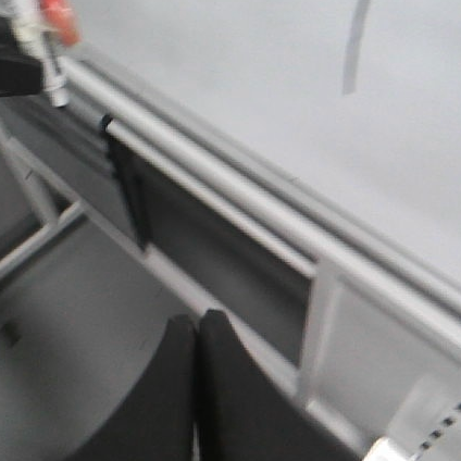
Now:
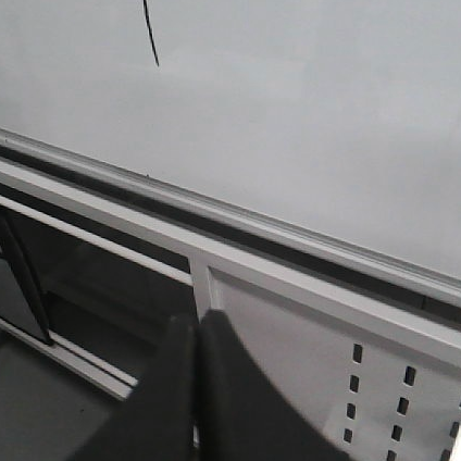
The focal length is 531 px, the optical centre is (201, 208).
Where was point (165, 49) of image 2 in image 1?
[358, 82]
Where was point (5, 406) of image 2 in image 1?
[92, 272]
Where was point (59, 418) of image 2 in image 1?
[138, 292]
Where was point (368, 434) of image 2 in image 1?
[460, 440]
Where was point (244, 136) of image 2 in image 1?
[426, 190]
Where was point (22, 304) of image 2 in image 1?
[124, 216]
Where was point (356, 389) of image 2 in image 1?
out of view
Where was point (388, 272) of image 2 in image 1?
out of view
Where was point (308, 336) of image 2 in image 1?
[427, 357]
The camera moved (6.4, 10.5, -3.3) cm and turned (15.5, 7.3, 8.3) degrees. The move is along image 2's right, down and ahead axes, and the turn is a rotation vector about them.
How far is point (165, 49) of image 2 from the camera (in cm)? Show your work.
In image 1: (358, 82)
Lens distortion: small
Without the rotation = (358, 82) rotated by (-15.5, -7.3, -8.3) degrees = (275, 214)
Parallax in y = 214 - 49 = 165 px
Pixels from centre = 214 - 208 = 6 px
Depth = (focal length * move down - pixels from centre * move ahead) / parallax = (531 * 10.5 - 6 * (-3.3)) / 165 = (5575.5 - (-19.8)) / 165 = 5595.3 / 165 = 33.9 cm
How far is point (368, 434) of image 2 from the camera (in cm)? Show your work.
In image 1: (460, 440)
Lens distortion: small
Without the rotation = (460, 440) rotated by (-15.5, -7.3, -8.3) degrees = (458, 574)
Parallax in y = 574 - 434 = 140 px
Pixels from centre = 574 - 208 = 366 px
Depth = (focal length * move down - pixels from centre * move ahead) / parallax = (531 * 10.5 - 366 * (-3.3)) / 140 = (5575.5 - (-1207.8)) / 140 = 6783.3 / 140 = 48.5 cm
